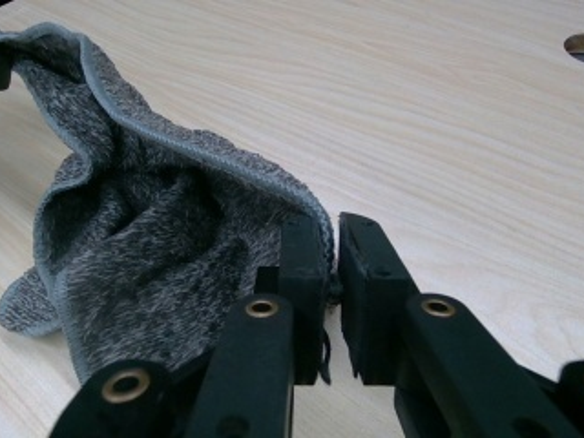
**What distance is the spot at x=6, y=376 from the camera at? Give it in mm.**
194

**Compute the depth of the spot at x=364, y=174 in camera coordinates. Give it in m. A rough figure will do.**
0.26

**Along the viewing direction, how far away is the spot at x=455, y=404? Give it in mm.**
53

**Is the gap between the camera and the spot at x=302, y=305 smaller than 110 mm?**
Yes

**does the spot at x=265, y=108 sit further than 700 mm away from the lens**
No

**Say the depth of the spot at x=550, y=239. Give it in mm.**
221

